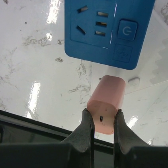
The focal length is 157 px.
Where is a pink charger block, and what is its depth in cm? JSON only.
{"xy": [106, 104], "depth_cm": 12.9}
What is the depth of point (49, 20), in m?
0.189
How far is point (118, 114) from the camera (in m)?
0.130
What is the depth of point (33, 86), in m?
0.247
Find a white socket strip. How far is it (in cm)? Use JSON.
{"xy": [164, 60], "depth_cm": 17.3}
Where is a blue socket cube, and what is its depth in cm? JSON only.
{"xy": [107, 30], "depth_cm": 10.9}
